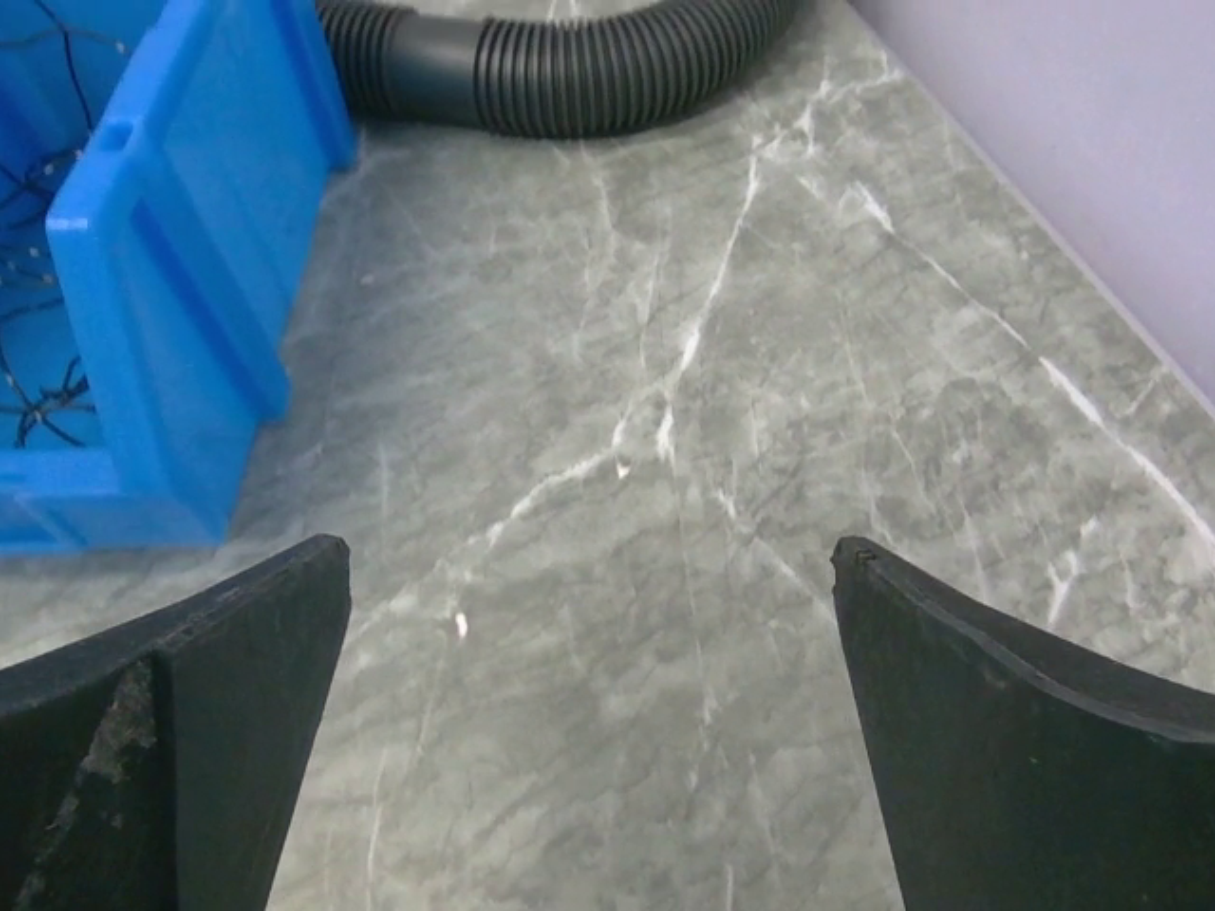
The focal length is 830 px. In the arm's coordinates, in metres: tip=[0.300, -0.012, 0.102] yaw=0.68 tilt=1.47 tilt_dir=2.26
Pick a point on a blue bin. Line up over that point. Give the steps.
Blue bin: at (42, 321)
Spot straight below the gripper: (614, 717)
Error right in the picture: about -0.222 m
Error up in the picture: about 0.150 m
Picture right, in the arm's axes = (cos(yaw), sin(yaw)) = (cos(0.68), sin(0.68)) = (0.778, 0.629)
Picture up, in the arm's axes = (-sin(yaw), cos(yaw)) = (-0.629, 0.778)
Move = error right * picture right + error up * picture up = -0.222 * (0.778, 0.629) + 0.150 * (-0.629, 0.778) = (-0.267, -0.023) m
New position = tip + move = (0.300, -0.012) + (-0.267, -0.023) = (0.033, -0.035) m
Distance to move = sqrt((-0.267)^2 + (-0.023)^2) = 0.268 m
Lined up already (within 0.02 m)? 0.268 >= 0.02, so no
